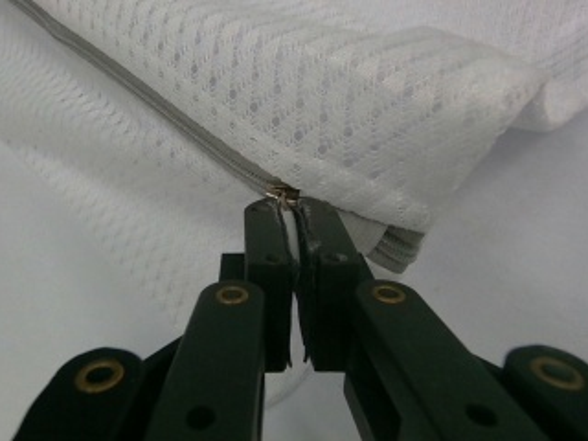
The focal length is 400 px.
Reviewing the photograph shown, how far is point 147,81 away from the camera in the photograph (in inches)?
5.91

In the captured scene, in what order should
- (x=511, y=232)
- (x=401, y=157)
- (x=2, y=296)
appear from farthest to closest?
(x=2, y=296) > (x=511, y=232) > (x=401, y=157)

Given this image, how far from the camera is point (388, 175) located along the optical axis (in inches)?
4.13

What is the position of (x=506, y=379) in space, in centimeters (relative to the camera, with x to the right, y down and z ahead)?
(3.1, 2.3, 6.0)

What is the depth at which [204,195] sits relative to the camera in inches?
5.28

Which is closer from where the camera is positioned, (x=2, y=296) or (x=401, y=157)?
(x=401, y=157)

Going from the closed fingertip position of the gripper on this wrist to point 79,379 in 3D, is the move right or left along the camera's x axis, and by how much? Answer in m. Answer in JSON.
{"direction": "left", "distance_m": 0.030}

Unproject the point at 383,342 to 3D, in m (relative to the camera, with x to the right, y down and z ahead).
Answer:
(0.013, 0.018, 0.061)

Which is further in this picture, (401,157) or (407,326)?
(401,157)

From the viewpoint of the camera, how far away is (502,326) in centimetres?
12.2

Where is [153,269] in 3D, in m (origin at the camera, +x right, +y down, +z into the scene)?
(-0.048, 0.017, 0.133)

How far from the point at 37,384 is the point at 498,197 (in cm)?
17.5

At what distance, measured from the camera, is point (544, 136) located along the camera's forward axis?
0.449ft

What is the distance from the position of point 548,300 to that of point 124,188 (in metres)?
0.147

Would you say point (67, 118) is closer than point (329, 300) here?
No

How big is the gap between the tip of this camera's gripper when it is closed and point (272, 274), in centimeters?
3.8

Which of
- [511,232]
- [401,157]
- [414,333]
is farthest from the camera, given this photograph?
[511,232]

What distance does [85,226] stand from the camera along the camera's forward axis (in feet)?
0.504

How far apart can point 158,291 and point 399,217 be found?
0.262 feet

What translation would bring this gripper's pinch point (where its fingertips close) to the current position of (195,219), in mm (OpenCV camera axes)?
(-34, -7, 20)

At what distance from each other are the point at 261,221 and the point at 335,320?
2.8 centimetres

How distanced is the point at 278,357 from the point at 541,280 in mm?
90

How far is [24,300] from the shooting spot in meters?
0.152

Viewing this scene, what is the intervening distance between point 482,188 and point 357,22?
82mm

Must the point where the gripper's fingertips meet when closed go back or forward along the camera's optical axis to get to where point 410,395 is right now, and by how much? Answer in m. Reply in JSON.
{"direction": "back", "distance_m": 0.060}

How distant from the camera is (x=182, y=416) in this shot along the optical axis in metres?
0.047

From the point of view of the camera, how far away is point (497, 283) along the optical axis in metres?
0.126
